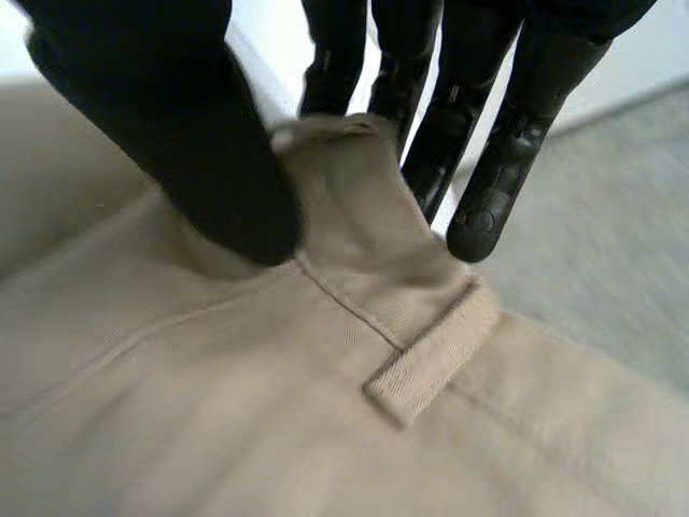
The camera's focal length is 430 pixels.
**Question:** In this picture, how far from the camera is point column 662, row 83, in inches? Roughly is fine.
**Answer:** It's roughly 29 inches from the lens.

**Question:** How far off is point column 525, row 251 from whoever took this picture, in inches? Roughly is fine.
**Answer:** I'd estimate 28 inches.

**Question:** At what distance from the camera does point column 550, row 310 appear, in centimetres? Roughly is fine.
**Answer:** Estimated at 65 centimetres.

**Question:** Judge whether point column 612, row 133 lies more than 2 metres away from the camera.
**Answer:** nope

